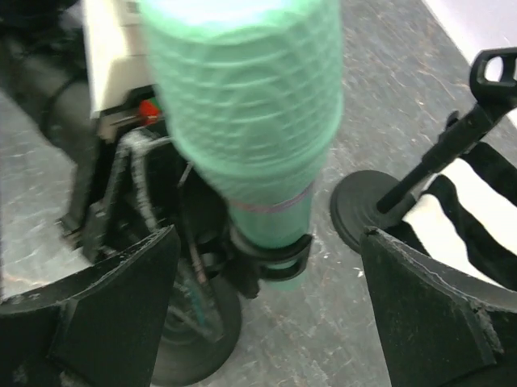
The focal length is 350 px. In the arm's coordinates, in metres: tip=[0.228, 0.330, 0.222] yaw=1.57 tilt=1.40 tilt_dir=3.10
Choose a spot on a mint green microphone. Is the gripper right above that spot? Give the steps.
Mint green microphone: at (213, 36)
Going straight down, the gripper lands at: (246, 273)
Offset right in the image ≈ -0.031 m
Offset up in the image ≈ -0.005 m (as if seen from straight overhead; perspective puts the point's pixel above the landing spot)
Image right, in the arm's axes = (cos(yaw), sin(yaw)) = (cos(1.57), sin(1.57)) = (0.001, 1.000)
Image up, in the arm's axes = (-sin(yaw), cos(yaw)) = (-1.000, 0.001)
Move = offset right × image right + offset up × image up = -0.031 × (0.001, 1.000) + (-0.005) × (-1.000, 0.001) = (0.005, -0.031) m
New position = tip + move = (0.228, 0.330) + (0.005, -0.031) = (0.233, 0.299) m
Length of the move = √(0.005² + (-0.031)²) = 0.031 m
Lined up (within 0.02 m)? 0.031 ≥ 0.02, so no
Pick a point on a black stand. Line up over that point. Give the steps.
Black stand: at (371, 201)
Going straight down, the gripper lands at: (246, 273)
Offset right in the image ≈ 0.161 m
Offset up in the image ≈ 0.132 m
Image right, in the arm's axes = (cos(yaw), sin(yaw)) = (cos(1.57), sin(1.57)) = (0.001, 1.000)
Image up, in the arm's axes = (-sin(yaw), cos(yaw)) = (-1.000, 0.001)
Move = offset right × image right + offset up × image up = 0.161 × (0.001, 1.000) + 0.132 × (-1.000, 0.001) = (-0.132, 0.161) m
New position = tip + move = (0.228, 0.330) + (-0.132, 0.161) = (0.096, 0.491) m
Length of the move = √((-0.132)² + 0.161²) = 0.208 m
Already lined up (within 0.02 m)? 0.208 ≥ 0.02, so no
